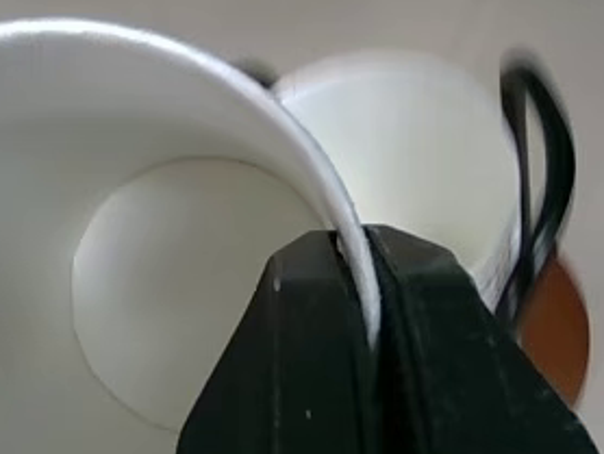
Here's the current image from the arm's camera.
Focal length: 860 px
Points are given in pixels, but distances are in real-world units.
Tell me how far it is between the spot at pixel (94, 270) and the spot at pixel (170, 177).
22 mm
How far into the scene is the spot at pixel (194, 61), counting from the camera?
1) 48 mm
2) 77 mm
2) 77 mm
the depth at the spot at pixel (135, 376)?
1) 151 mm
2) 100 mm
1) 151 mm
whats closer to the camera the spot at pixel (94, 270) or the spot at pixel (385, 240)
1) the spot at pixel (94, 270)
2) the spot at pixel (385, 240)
2) the spot at pixel (385, 240)
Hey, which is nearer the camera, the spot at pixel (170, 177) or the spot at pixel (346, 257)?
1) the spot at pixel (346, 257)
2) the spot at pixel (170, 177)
1) the spot at pixel (346, 257)
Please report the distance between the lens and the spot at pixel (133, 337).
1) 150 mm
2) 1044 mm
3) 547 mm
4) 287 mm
1) 150 mm
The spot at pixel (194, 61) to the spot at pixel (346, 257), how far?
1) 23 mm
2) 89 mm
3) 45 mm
1) 23 mm
